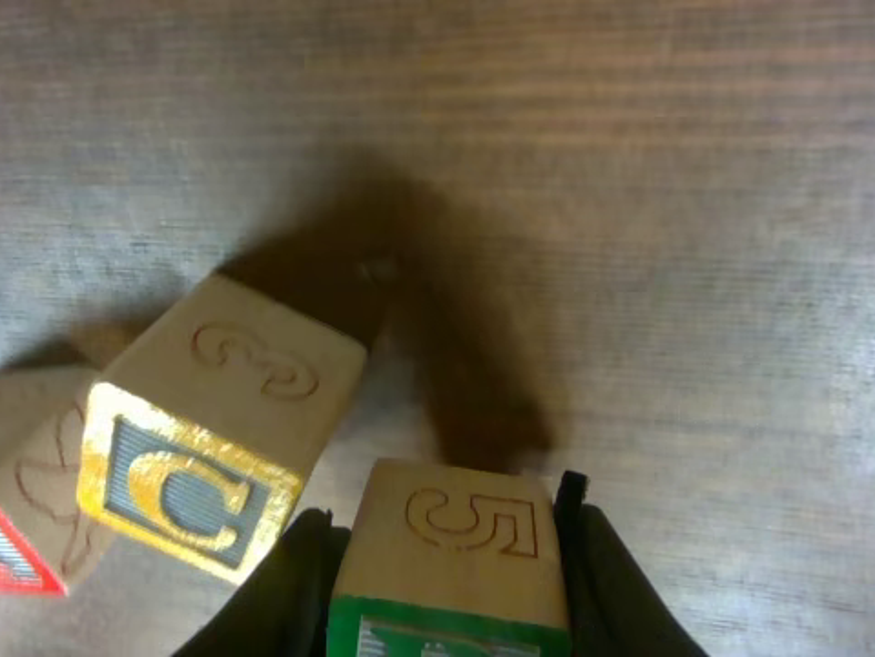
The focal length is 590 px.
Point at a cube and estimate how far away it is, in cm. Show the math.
Position in the image: (221, 398)
Opposite edges: (147, 543), (269, 299)
Size in pixels = sqrt((269 - 147)^2 + (543 - 299)^2) = 273 px
True size: about 4.1 cm
Depth = focal length * true size / size in pixels = 590 * 4.1 / 273 = 8.9 cm
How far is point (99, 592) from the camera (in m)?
0.166
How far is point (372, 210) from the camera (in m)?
0.087
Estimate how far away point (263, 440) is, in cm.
7.9
